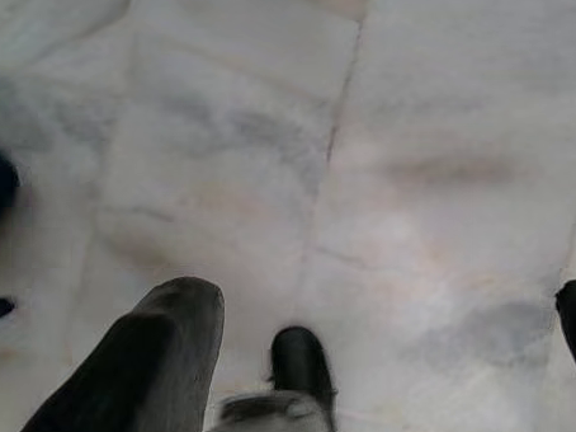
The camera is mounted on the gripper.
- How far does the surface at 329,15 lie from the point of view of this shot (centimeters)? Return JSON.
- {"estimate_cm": 67.1}
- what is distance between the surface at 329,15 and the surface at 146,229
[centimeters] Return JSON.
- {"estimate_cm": 36.5}
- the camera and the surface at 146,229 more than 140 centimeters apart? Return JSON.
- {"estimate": false}
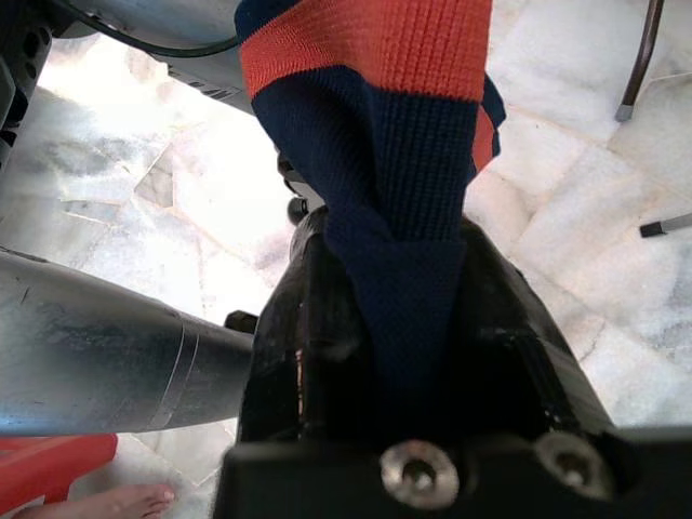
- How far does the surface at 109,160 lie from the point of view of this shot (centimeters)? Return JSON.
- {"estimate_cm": 94.6}
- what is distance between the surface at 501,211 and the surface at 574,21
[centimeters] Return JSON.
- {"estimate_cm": 44.1}
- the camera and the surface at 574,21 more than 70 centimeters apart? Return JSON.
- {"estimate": true}
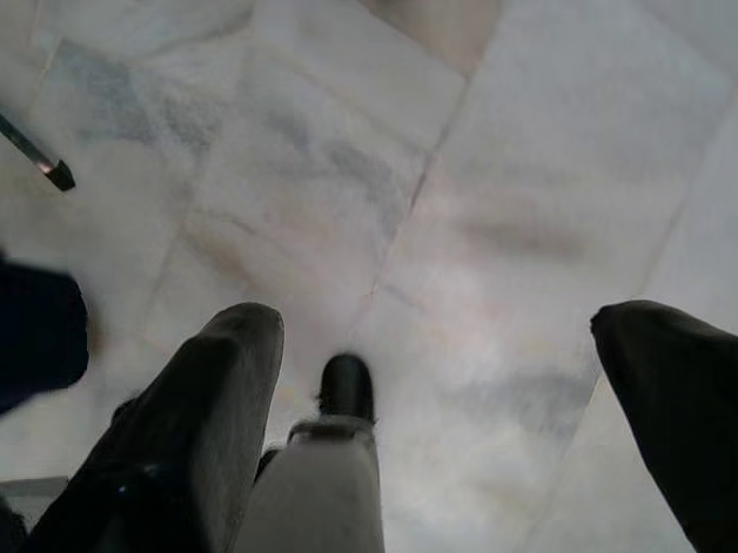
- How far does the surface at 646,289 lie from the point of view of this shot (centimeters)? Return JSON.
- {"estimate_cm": 64.0}
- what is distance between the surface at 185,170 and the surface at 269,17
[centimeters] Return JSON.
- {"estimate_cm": 24.2}
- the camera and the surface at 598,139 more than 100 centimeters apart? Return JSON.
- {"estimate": false}
